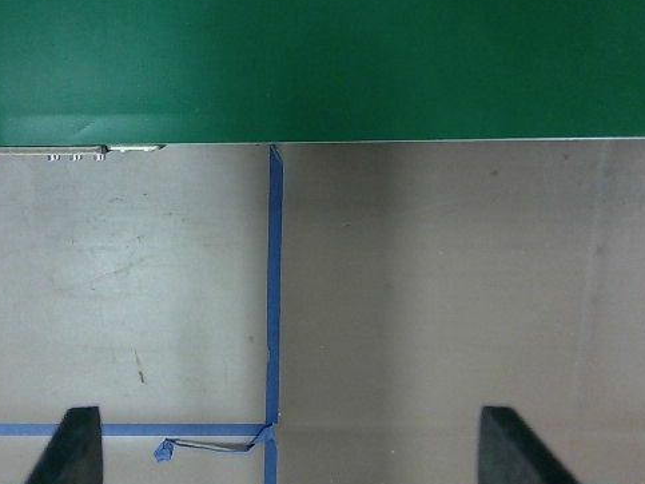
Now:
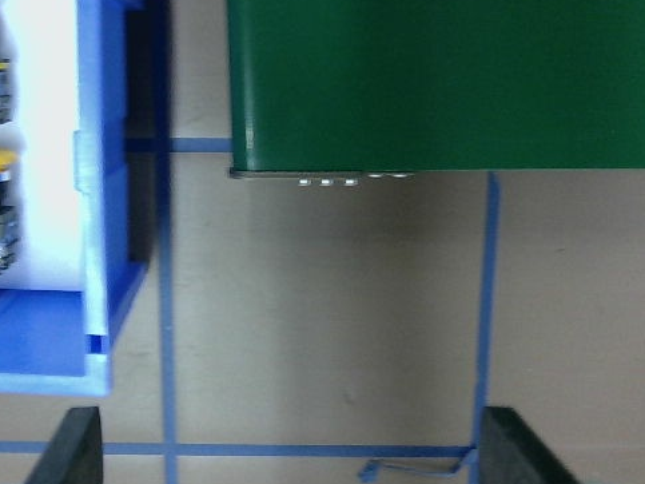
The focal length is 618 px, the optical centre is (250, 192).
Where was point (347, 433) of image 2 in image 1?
[142, 412]
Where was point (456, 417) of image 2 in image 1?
[248, 397]
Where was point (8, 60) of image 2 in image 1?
out of view
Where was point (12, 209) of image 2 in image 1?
out of view
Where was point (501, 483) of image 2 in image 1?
on the gripper
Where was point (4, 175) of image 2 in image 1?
out of view
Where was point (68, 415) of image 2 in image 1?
on the gripper
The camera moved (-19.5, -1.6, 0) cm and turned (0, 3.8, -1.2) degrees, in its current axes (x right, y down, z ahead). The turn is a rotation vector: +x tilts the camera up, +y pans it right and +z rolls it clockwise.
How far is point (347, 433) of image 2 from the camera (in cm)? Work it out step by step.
Match in image 1: (142, 412)
Lens distortion: small
Without the rotation = (142, 412) rotated by (0, -3.8, 1.2) degrees = (95, 412)
Disparity in x = 95 - 347 = -252 px
Pixels from centre = 95 - 250 = -155 px
Depth = (focal length · move right - pixels from centre · move ahead) / disparity = (618 · (-19.5) - (-155) · 0) / (-252) = (-12051 - 0) / (-252) = -12051 / (-252) = 47.8 cm
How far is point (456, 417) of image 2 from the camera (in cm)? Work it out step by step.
Match in image 1: (248, 397)
Lens distortion: small
Without the rotation = (248, 397) rotated by (0, -3.8, 1.2) degrees = (203, 397)
Disparity in x = 203 - 456 = -253 px
Pixels from centre = 203 - 250 = -47 px
Depth = (focal length · move right - pixels from centre · move ahead) / disparity = (618 · (-19.5) - (-47) · 0) / (-253) = (-12051 - 0) / (-253) = -12051 / (-253) = 47.6 cm
